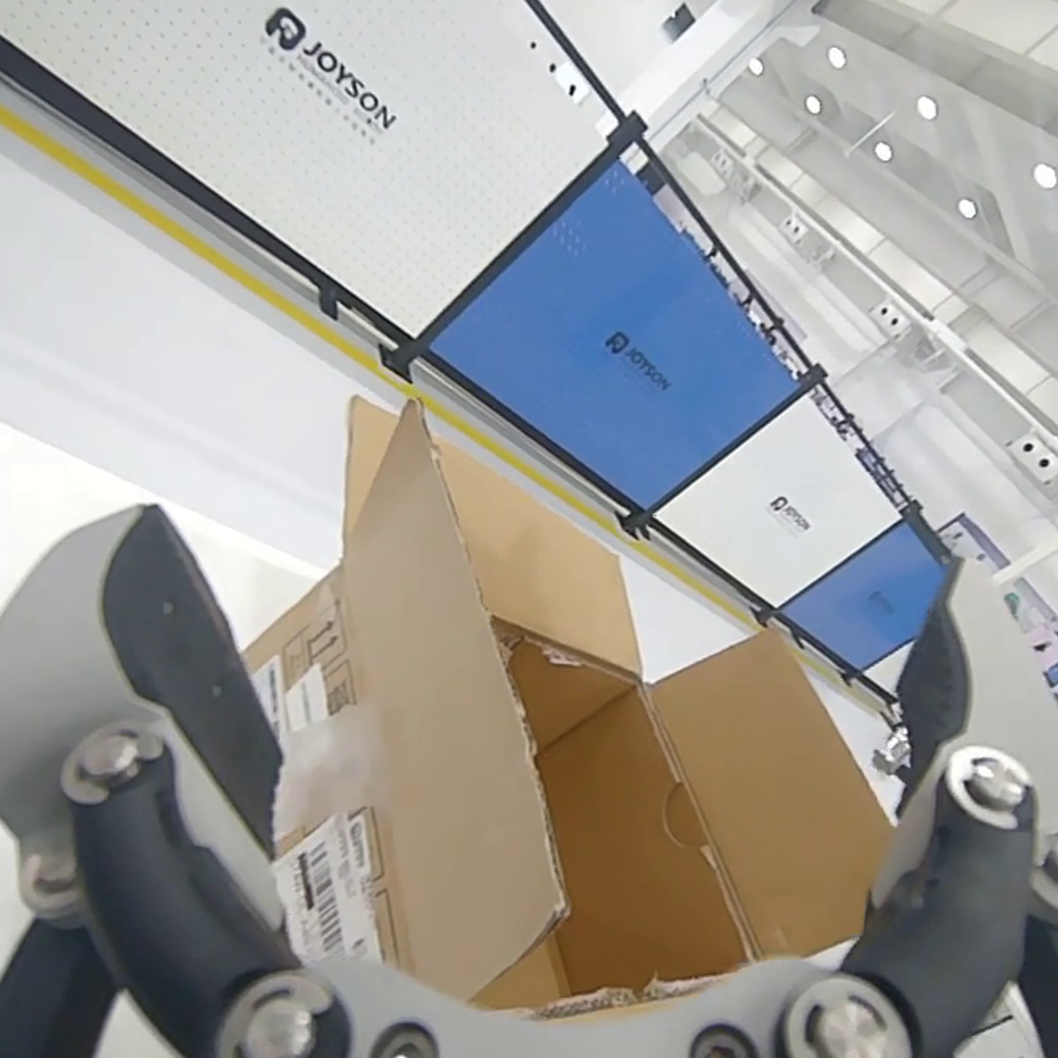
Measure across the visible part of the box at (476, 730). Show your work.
Real size ≈ 40.6 cm
Edge pixels: (291, 612), (818, 948)
Apparent size = √((818 − 291)² + (948 − 612)²) = 625 px
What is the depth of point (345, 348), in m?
2.58
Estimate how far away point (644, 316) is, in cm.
295.6
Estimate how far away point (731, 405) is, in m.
3.42
